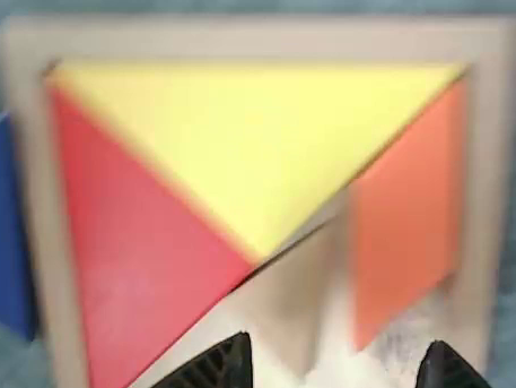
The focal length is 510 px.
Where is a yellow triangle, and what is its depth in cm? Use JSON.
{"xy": [256, 141], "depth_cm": 14.0}
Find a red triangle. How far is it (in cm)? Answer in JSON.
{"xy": [154, 268], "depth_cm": 15.5}
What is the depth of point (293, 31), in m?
0.13
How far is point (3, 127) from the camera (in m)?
0.14
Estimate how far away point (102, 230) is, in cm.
15.3
